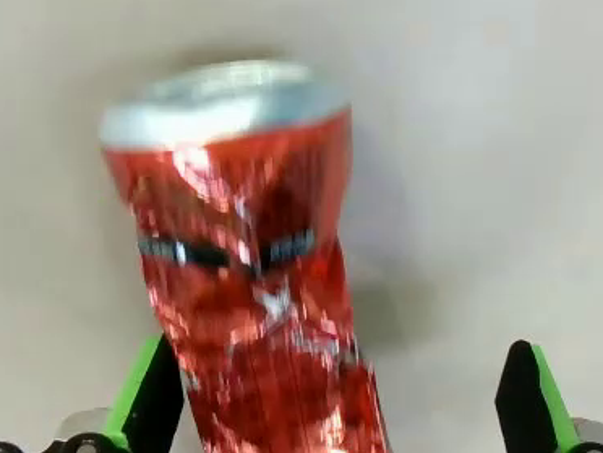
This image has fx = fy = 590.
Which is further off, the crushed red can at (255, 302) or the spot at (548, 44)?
the spot at (548, 44)
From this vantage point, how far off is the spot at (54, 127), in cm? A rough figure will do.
about 14 centimeters
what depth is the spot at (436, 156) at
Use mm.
about 153 millimeters
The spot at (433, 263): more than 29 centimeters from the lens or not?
nope
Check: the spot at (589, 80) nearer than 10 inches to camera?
yep
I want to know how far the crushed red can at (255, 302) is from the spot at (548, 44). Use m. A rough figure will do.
about 0.11 meters
